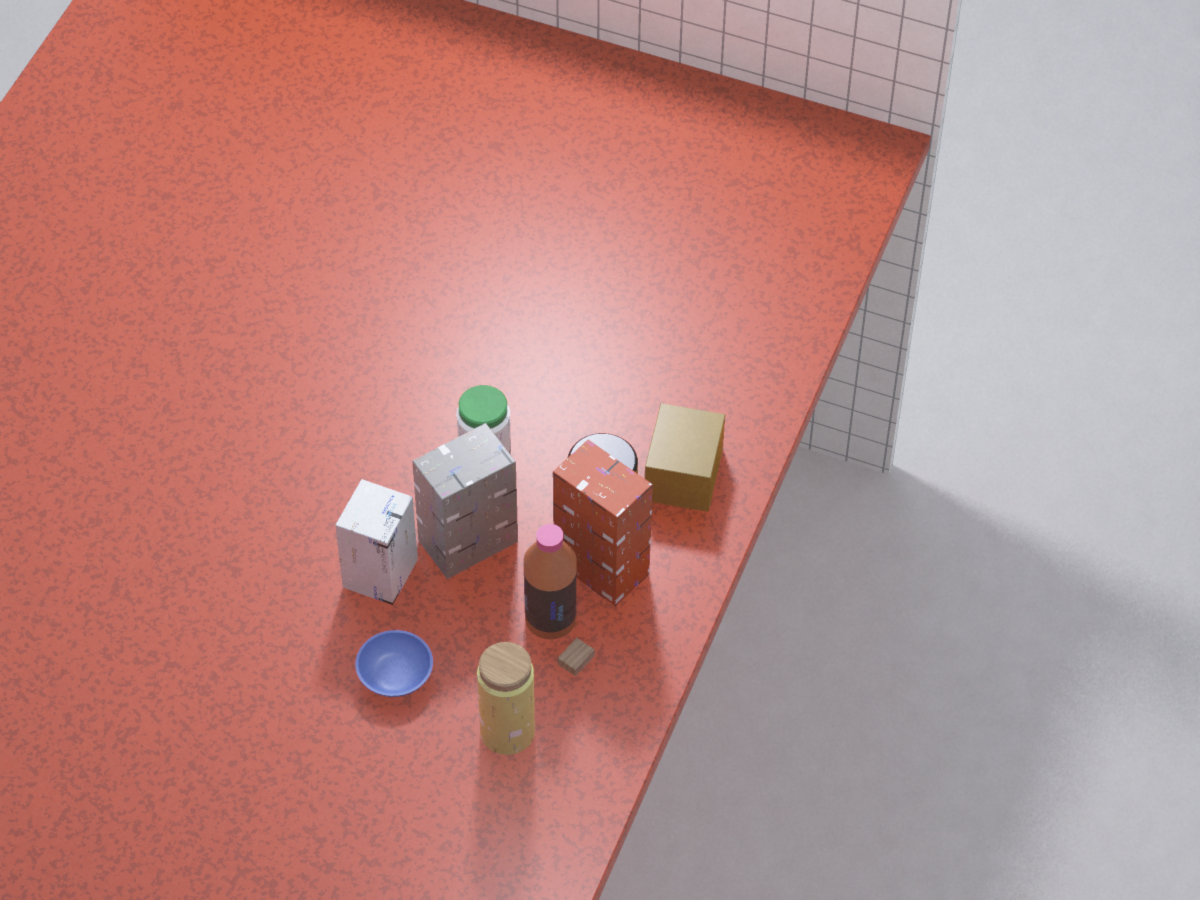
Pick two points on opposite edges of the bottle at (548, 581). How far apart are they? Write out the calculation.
Real span ≈ 5.9 cm
Edge pixels: (524, 581), (576, 581)
Span in the image = 576 - 524 = 52 px
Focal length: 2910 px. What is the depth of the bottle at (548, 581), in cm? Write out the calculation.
Depth = focal length × real span / span in the image = 2910 × 5.9 / 52 = 330.2 cm
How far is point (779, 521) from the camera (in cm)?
438.4
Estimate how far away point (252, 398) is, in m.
3.563
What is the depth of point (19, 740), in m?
3.275
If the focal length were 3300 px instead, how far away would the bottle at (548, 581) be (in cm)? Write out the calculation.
Depth = focal length × real span / span in the image = 3300 × 5.9 / 52 = 374.4 cm
